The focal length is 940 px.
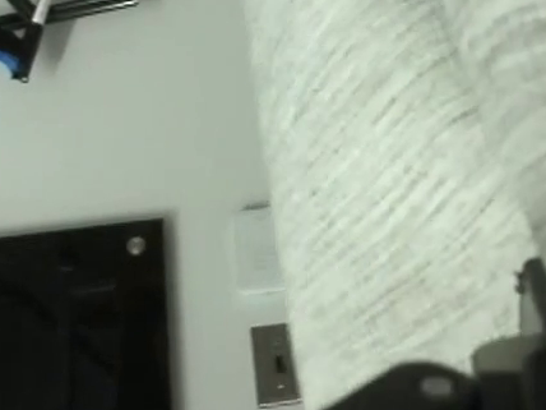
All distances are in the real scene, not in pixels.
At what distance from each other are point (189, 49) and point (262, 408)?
576mm

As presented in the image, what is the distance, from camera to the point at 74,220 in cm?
141.5

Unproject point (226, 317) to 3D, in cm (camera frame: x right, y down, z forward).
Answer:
(-6.3, 15.7, 133.0)

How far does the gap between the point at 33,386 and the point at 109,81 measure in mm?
474

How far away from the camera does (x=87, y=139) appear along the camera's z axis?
4.790ft

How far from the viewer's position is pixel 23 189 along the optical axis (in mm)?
1443

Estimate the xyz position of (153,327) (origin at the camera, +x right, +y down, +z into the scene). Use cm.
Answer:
(-16.4, 17.2, 134.5)

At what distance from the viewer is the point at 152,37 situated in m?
1.51

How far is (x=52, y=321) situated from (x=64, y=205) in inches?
6.85

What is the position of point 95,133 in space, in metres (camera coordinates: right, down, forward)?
(-0.265, -0.109, 1.464)

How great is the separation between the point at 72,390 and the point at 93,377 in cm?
3.3

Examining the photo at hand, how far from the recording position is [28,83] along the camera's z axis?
4.958 feet

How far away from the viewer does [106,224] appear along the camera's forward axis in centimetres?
140.8

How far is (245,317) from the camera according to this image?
1326 millimetres

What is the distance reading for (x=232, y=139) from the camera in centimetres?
142.9

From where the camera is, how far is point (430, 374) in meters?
0.12
